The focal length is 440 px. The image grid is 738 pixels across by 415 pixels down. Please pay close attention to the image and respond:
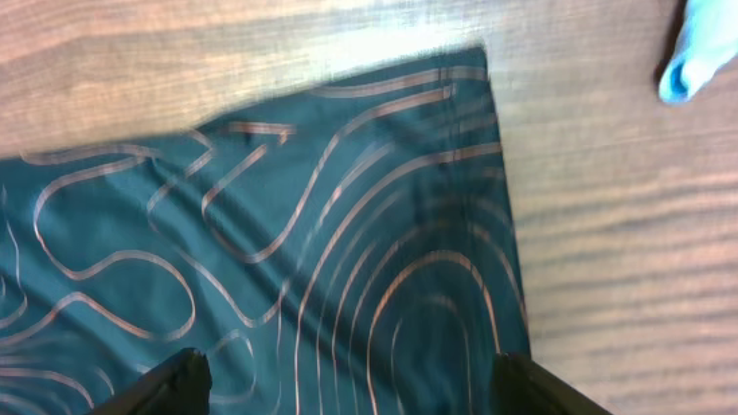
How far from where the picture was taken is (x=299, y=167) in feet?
0.622

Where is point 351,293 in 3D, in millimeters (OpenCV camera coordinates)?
(-8, 38, 194)

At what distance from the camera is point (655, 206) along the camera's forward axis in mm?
174

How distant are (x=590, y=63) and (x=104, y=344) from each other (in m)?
0.256

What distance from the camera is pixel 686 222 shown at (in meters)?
0.174

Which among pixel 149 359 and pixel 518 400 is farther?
pixel 149 359

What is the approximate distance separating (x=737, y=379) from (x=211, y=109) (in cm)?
24.4

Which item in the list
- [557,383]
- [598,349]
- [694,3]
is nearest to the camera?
[557,383]

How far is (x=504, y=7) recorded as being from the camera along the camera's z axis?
172mm

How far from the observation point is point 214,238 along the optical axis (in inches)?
7.81

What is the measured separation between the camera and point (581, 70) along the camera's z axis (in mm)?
172

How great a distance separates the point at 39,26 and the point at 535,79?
0.223 metres

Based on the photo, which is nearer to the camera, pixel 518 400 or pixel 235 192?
pixel 518 400

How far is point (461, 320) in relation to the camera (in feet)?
0.620

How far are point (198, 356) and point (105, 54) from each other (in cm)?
17.0

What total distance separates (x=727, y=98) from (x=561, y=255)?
0.082 meters

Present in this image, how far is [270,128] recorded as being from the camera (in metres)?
0.189

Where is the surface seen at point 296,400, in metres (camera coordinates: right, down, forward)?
(-0.035, 0.092, 0.204)

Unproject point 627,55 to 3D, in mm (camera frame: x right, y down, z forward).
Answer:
(97, -57, 169)

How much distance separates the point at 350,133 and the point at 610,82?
0.337 ft

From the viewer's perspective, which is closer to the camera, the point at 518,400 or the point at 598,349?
the point at 518,400

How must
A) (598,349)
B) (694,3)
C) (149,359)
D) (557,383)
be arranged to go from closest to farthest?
1. (557,383)
2. (694,3)
3. (598,349)
4. (149,359)

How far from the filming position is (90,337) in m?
0.214
